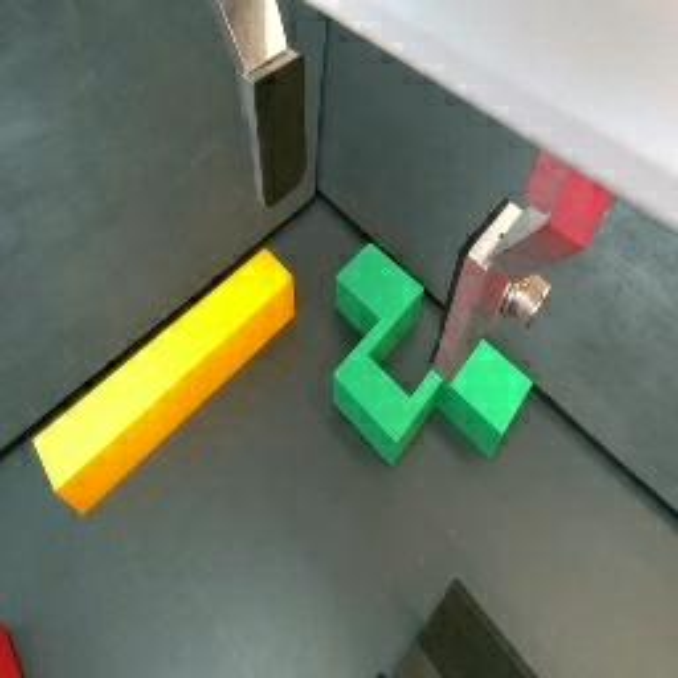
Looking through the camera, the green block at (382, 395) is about 11.7 in away.
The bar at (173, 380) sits 11.6 in from the camera.
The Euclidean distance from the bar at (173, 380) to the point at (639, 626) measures 12.9 in.
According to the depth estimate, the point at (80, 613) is 10.2 in from the camera.
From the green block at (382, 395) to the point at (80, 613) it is 8.7 in.
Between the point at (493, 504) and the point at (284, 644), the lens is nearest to the point at (284, 644).
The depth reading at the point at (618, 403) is 11.5 in.
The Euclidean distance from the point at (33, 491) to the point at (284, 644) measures 7.8 in.
